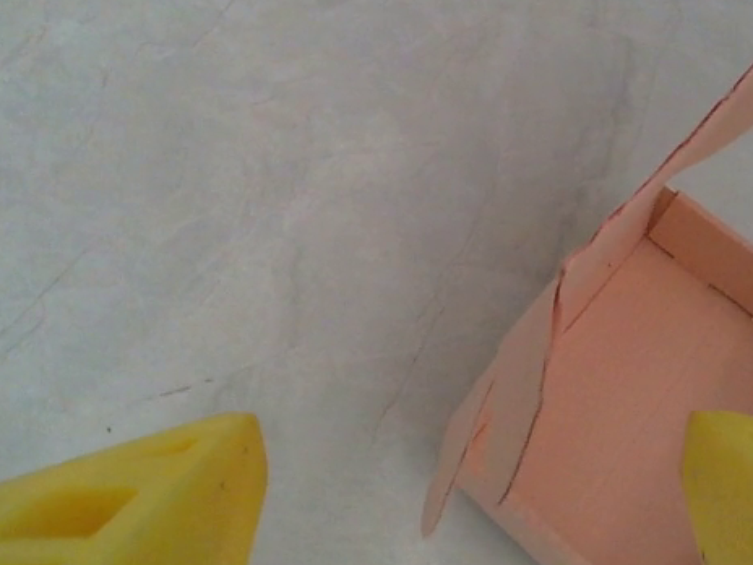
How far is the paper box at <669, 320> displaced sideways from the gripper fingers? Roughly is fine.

9 cm to the right, more or less.

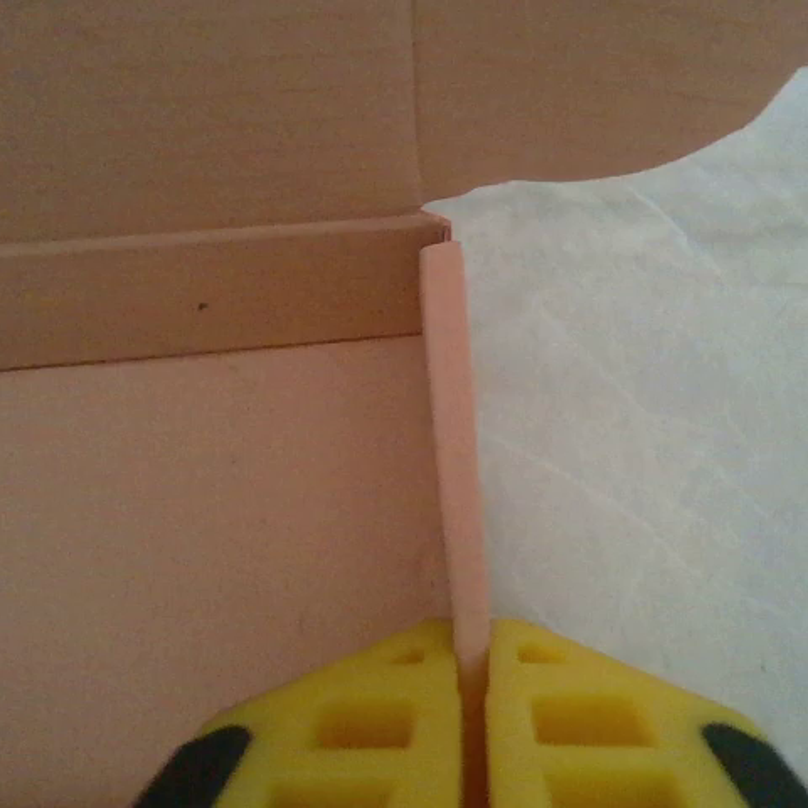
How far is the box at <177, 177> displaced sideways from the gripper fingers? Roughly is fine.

4 cm to the left, more or less.

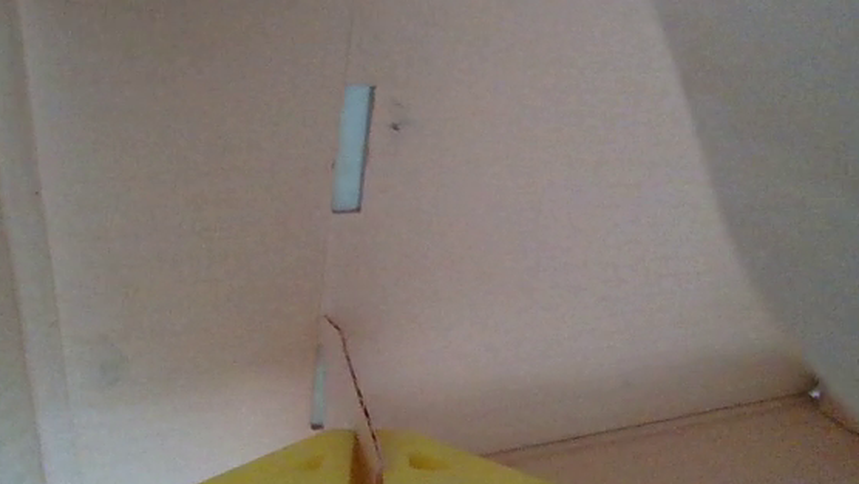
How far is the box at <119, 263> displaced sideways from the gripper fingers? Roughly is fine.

4 cm to the left, more or less.

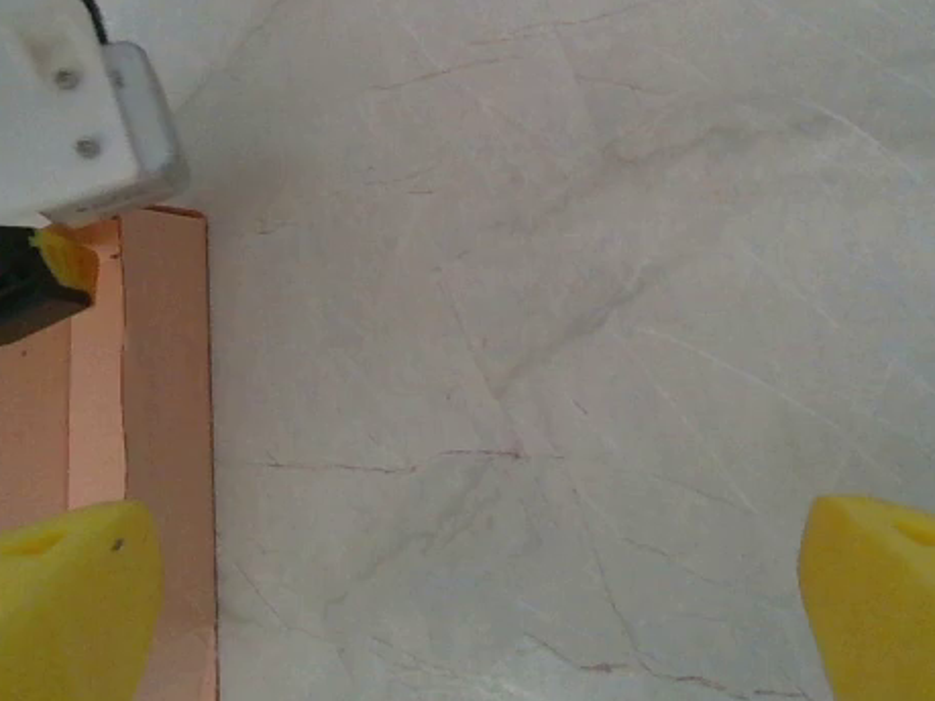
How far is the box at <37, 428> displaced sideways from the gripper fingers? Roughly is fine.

18 cm to the left, more or less.

